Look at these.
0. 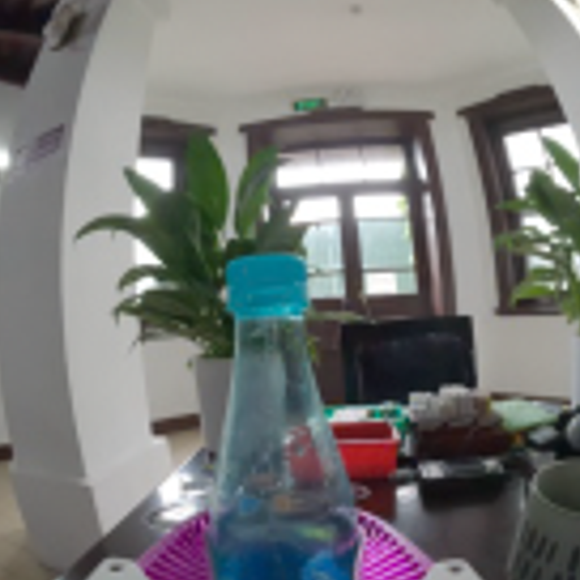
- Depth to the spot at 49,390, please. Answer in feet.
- Approximately 2.5 feet.
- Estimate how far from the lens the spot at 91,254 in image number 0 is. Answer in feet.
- Approximately 2.8 feet.
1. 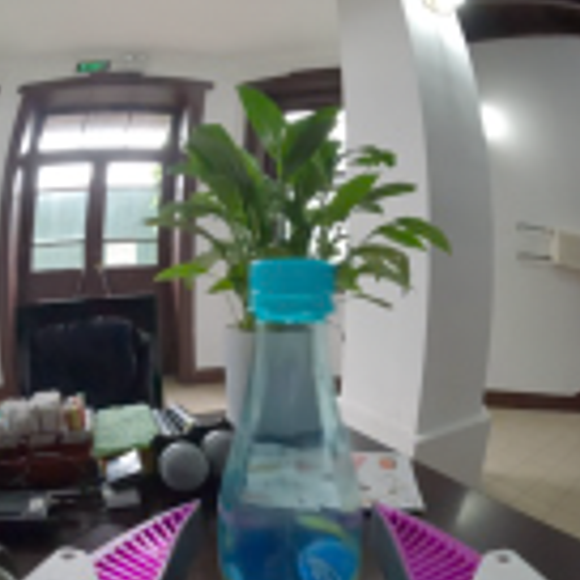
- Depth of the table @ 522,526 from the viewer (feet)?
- Approximately 0.9 feet.
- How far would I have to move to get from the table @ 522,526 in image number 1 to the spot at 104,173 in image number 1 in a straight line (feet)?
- Approximately 13.4 feet.
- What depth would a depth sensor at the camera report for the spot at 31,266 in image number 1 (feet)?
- Approximately 10.1 feet.
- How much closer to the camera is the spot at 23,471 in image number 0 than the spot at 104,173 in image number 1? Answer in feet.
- 8.7 feet.
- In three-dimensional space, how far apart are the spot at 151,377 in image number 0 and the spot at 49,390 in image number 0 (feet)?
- Approximately 9.1 feet.
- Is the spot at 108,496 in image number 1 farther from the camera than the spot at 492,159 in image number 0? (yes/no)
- No.
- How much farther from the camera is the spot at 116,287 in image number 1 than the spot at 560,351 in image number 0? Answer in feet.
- 2.7 feet.
